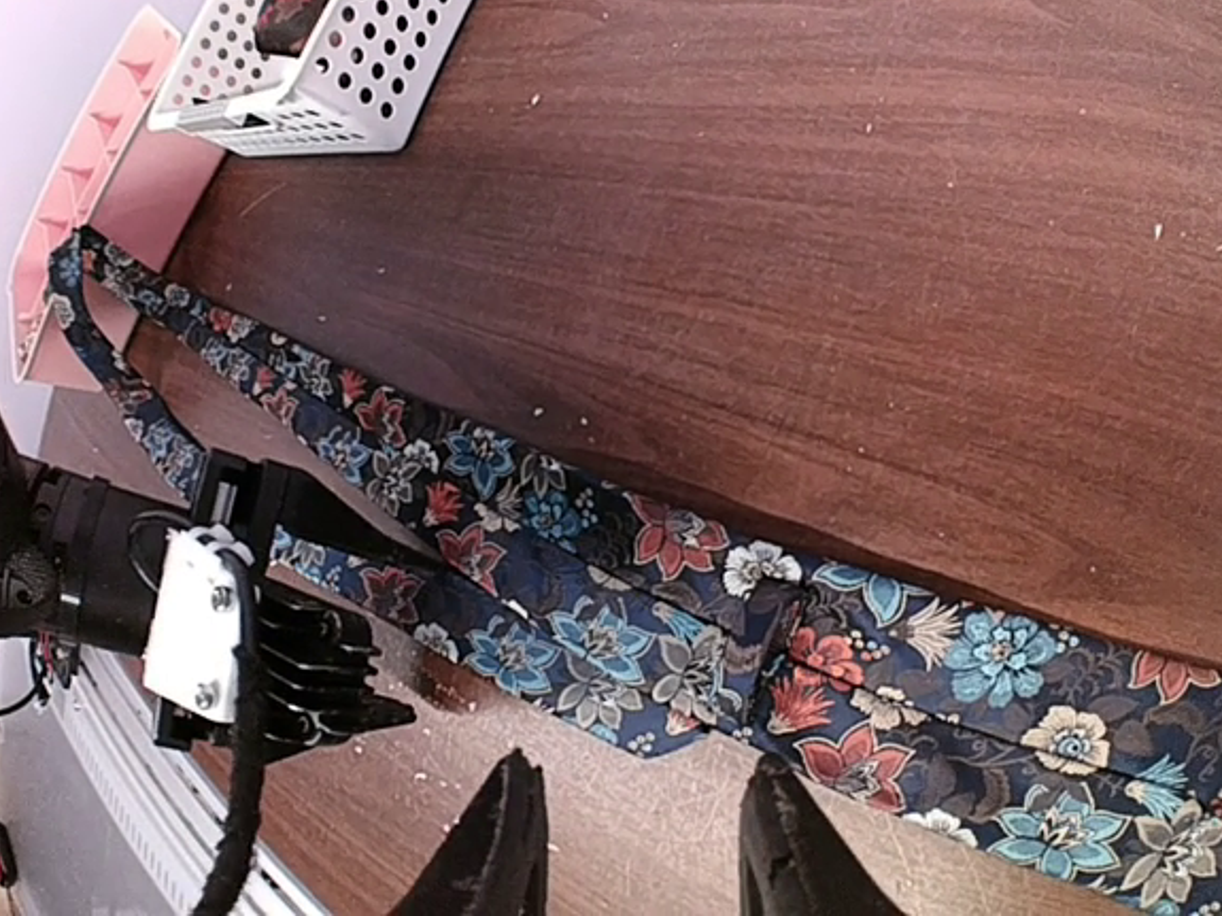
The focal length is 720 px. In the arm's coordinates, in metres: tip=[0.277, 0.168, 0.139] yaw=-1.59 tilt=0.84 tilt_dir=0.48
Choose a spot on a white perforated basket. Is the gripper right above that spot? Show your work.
White perforated basket: pixel (355, 88)
Spot straight below the gripper: (835, 692)
Error right in the image ≈ -0.188 m
Error up in the image ≈ 0.266 m
Image right, in the arm's axes = (cos(yaw), sin(yaw)) = (cos(-1.59), sin(-1.59)) = (-0.019, -1.000)
Image up, in the arm's axes = (-sin(yaw), cos(yaw)) = (1.000, -0.019)
Move = error right · image right + error up · image up = -0.188 · (-0.019, -1.000) + 0.266 · (1.000, -0.019) = (0.270, 0.183) m
New position = tip + move = (0.277, 0.168) + (0.270, 0.183) = (0.547, 0.351) m
Length of the move = √(0.270² + 0.183²) = 0.326 m
Lined up (within 0.02 m)? 0.326 ≥ 0.02, so no
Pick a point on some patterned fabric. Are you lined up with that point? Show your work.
Patterned fabric: pixel (1125, 772)
Spot straight below the gripper: (835, 692)
Error right in the image ≈ 0.087 m
Error up in the image ≈ -0.031 m
Image right, in the arm's axes = (cos(yaw), sin(yaw)) = (cos(-1.59), sin(-1.59)) = (-0.019, -1.000)
Image up, in the arm's axes = (-sin(yaw), cos(yaw)) = (1.000, -0.019)
Move = error right · image right + error up · image up = 0.087 · (-0.019, -1.000) + (-0.031) · (1.000, -0.019) = (-0.033, -0.086) m
New position = tip + move = (0.277, 0.168) + (-0.033, -0.086) = (0.244, 0.082) m
Length of the move = √((-0.033)² + (-0.086)²) = 0.092 m
Lined up (within 0.02 m)? 0.092 ≥ 0.02, so no
